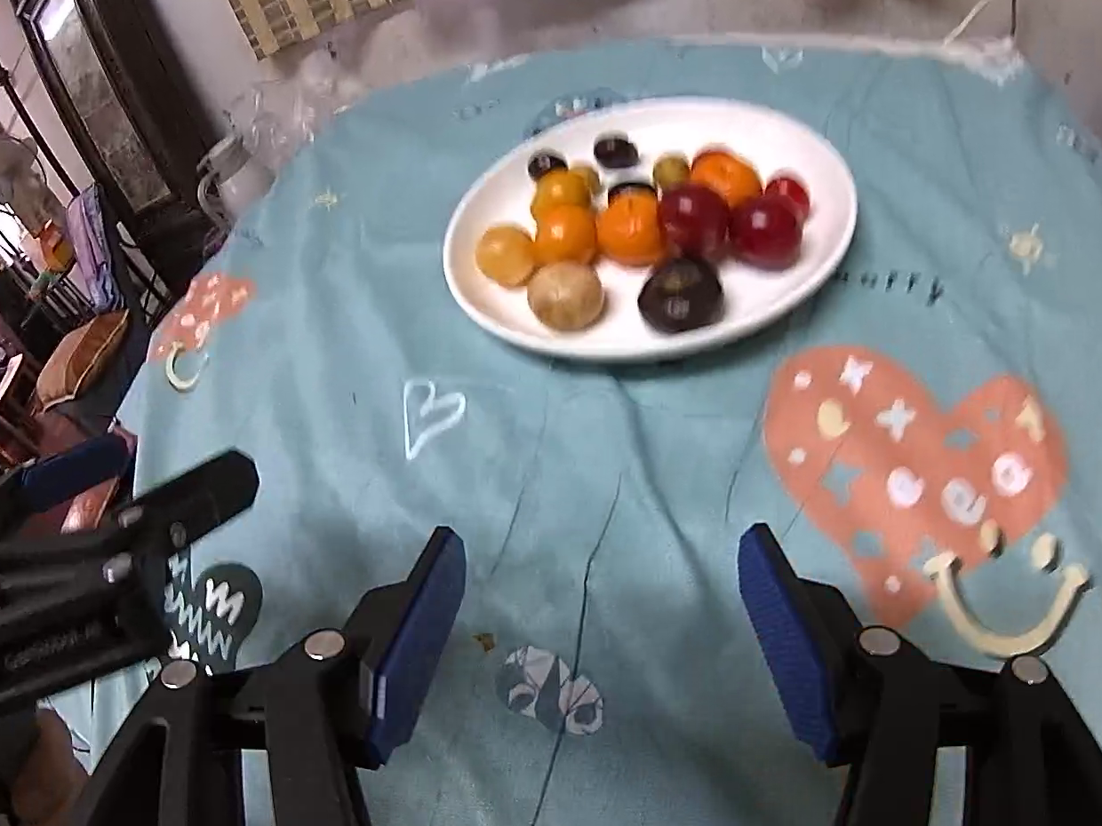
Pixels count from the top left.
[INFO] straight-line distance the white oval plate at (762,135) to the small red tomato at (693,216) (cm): 14
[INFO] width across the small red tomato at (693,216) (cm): 4
